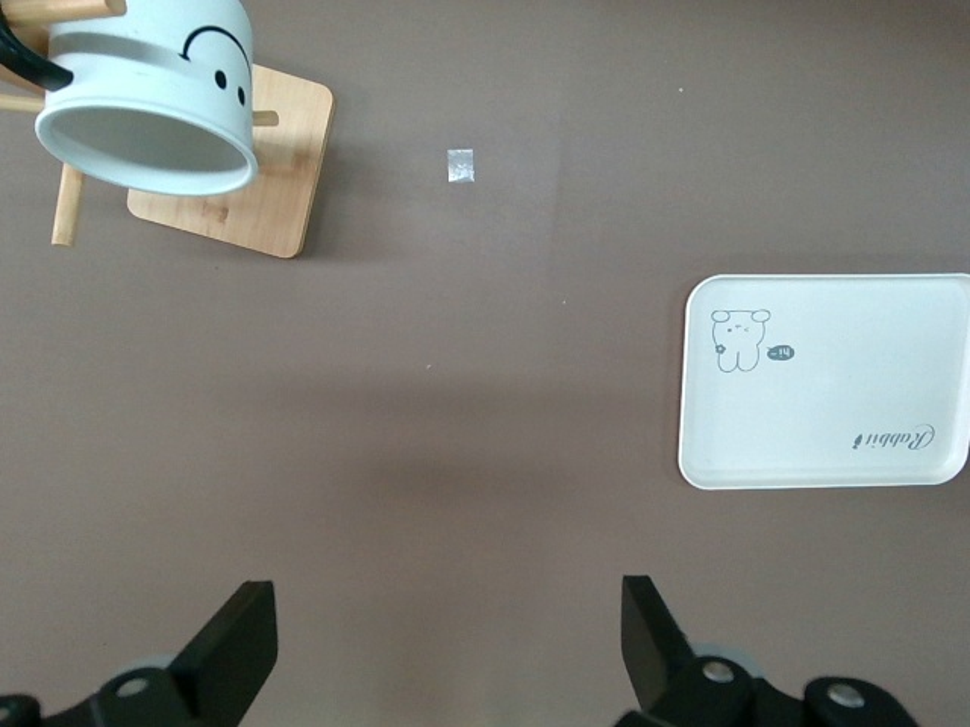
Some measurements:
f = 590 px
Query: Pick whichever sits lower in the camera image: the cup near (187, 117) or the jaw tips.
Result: The jaw tips are lower in the camera image.
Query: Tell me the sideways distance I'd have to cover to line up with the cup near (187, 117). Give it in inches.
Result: 5.0 in to the left.
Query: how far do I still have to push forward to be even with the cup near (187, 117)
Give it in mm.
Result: Still 112 mm.
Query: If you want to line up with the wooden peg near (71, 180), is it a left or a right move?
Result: That's left.
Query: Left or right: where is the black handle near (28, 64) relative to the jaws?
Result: Pretty sure it's left.
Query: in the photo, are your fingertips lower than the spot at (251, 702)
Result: No.
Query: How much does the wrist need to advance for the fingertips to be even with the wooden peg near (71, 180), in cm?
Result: Estimated 16.2 cm.
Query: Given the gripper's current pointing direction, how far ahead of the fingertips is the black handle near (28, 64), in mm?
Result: 93 mm or so.
